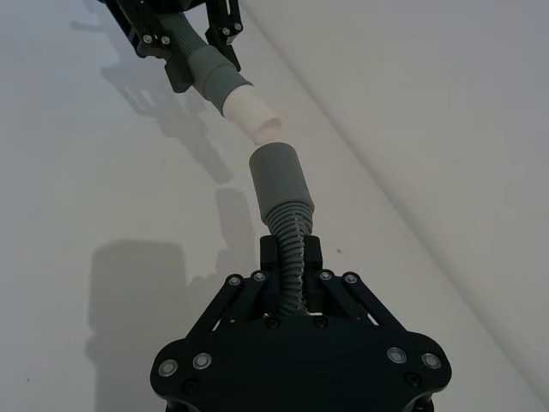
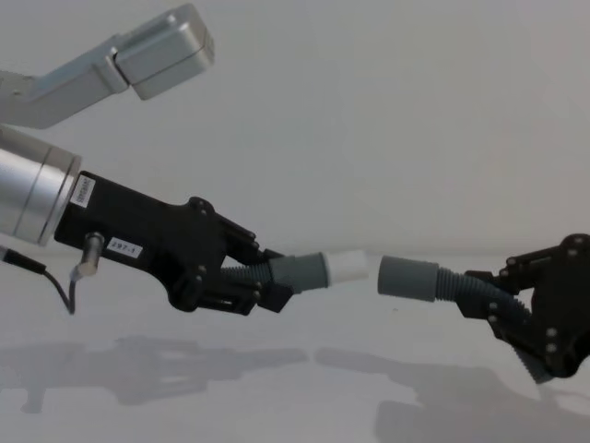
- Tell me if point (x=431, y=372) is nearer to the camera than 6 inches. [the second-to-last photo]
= Yes
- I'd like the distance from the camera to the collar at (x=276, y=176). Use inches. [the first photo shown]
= 7.1
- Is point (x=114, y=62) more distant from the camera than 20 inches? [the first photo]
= No
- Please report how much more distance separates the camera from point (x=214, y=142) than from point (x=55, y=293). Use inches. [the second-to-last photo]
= 6.0
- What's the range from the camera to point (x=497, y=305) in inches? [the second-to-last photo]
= 18.9
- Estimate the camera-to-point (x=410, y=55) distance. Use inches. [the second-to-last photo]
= 20.4
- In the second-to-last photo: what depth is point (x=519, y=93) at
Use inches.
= 16.9
